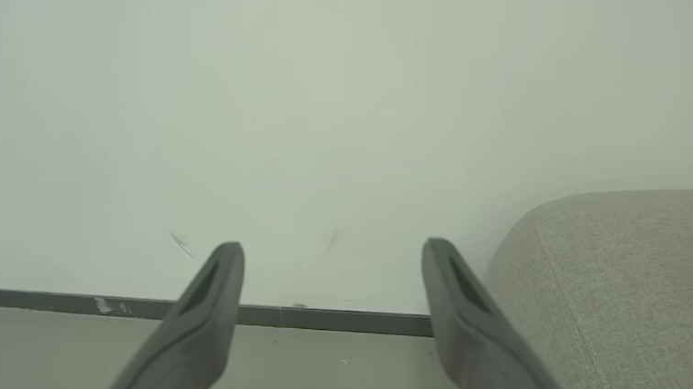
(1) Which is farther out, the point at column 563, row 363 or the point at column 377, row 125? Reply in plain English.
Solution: That would be the point at column 377, row 125.
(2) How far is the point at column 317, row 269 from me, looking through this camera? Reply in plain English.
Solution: 69.2 cm from the camera.
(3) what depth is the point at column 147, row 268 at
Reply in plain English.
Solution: About 73.8 cm.
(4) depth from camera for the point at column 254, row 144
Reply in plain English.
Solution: Its depth is about 60.4 cm.
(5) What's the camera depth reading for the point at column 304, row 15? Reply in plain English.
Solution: I'd estimate 52.3 cm.
